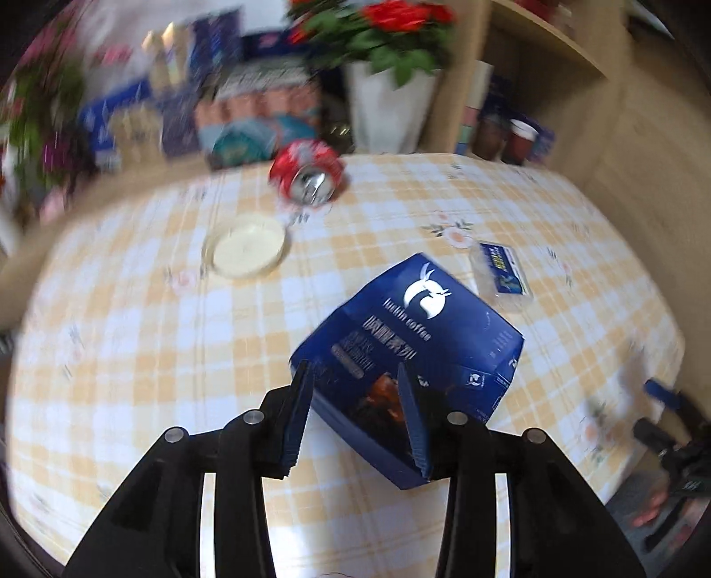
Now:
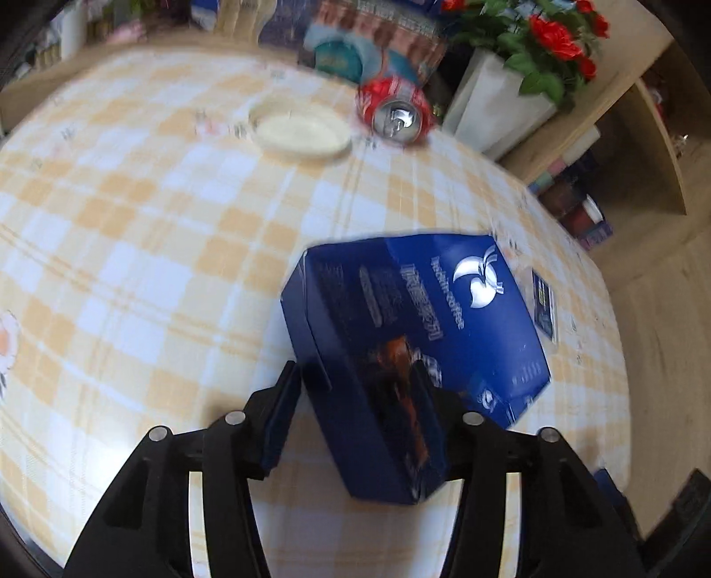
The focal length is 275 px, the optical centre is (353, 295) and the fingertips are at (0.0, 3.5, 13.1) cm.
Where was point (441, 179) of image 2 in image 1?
[371, 209]
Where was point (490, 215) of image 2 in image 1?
[428, 210]
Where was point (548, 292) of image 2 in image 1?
[504, 251]
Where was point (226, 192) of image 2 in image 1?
[224, 329]
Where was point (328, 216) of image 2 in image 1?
[301, 307]
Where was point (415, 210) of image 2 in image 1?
[362, 257]
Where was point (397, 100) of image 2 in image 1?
[302, 167]
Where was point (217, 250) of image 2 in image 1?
[243, 375]
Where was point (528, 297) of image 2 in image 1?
[485, 272]
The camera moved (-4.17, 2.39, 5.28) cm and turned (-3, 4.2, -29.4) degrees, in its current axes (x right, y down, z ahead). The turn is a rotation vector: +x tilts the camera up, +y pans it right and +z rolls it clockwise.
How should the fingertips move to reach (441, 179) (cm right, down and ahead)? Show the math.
In image 1: (371, 209)
Lens distortion: too large to triangulate
Estimated depth: about 27.2 cm
Right of the camera: about 9.7 cm
Down from the camera: about -12.7 cm
Offset = (right, down, depth) - fingertips = (9.7, -12.7, 27.2) - (0.0, 3.5, 13.1) = (9.7, -16.2, 14.1) cm
Between the fingers? no
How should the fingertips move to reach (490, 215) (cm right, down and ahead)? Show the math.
In image 1: (428, 210)
Lens distortion: too large to triangulate
Estimated depth: about 28.5 cm
Right of the camera: about 16.2 cm
Down from the camera: about -9.4 cm
Offset = (right, down, depth) - fingertips = (16.2, -9.4, 28.5) - (0.0, 3.5, 13.1) = (16.2, -12.9, 15.4) cm
Between the fingers? no
